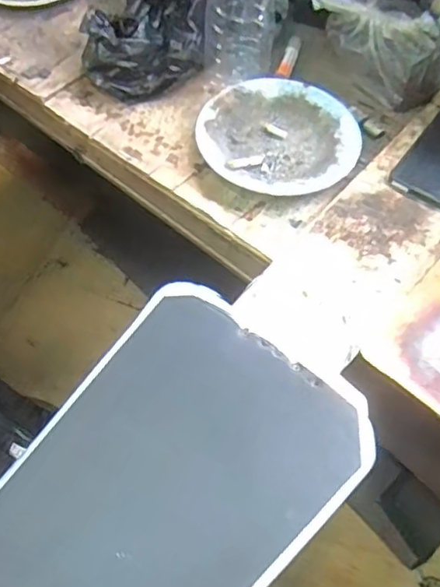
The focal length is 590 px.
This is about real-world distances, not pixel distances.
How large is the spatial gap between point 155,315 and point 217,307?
0.205ft

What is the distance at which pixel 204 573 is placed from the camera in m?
0.454

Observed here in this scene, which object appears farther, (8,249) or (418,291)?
(8,249)

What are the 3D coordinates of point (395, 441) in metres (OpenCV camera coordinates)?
(0.383, 0.325, 1.280)

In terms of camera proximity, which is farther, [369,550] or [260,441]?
[369,550]

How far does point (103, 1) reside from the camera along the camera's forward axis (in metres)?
0.896

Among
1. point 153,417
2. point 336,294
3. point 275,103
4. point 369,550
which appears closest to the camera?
point 153,417

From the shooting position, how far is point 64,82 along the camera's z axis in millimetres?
786

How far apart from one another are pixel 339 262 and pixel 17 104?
521 millimetres

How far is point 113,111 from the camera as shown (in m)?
0.769

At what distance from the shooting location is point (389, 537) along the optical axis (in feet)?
4.052

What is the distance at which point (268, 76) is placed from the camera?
0.782 m

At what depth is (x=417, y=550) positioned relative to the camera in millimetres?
1222

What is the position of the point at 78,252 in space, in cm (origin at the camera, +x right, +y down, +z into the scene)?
(-37.8, -10.8, 156.9)

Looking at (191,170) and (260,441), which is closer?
(260,441)

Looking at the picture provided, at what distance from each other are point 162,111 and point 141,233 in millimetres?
794

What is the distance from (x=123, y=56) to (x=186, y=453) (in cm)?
51.1

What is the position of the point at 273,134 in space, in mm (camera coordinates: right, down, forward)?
(66, -198, 751)

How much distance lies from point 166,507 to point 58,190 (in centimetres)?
131.6

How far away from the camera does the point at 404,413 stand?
1.274 metres

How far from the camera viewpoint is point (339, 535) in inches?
48.88

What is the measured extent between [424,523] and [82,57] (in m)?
1.110

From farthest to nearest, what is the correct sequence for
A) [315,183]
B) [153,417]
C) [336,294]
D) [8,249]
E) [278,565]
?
[8,249] > [315,183] > [336,294] > [153,417] > [278,565]
